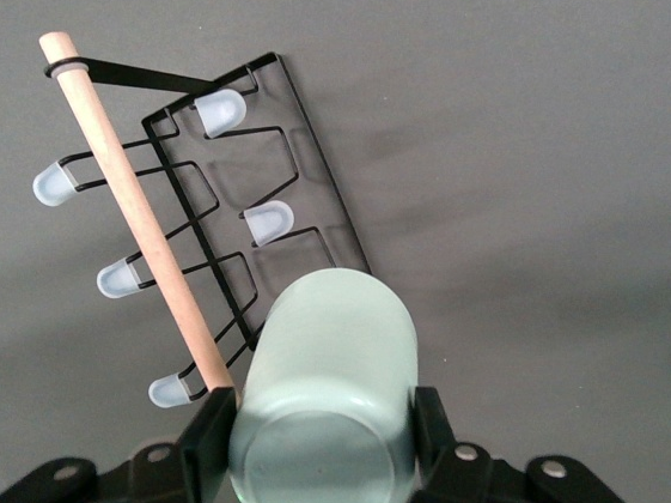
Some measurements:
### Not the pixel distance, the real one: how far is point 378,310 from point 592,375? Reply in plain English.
Roughly 32.4 centimetres in a straight line.

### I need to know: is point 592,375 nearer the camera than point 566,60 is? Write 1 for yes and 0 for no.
0

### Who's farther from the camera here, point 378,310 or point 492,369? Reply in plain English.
That would be point 492,369.

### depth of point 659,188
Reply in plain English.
I'd say 35.9 centimetres.

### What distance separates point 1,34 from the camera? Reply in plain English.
About 39.8 centimetres.

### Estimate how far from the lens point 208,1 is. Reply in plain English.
It's about 36.9 centimetres away.

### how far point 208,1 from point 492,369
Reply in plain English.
39.4 centimetres or so.

